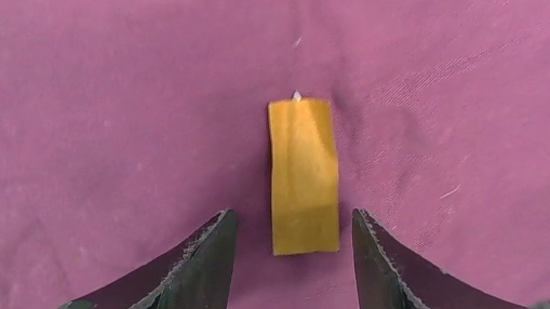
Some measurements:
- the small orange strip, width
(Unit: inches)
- 0.9 inches
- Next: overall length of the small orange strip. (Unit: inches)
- 2.2 inches
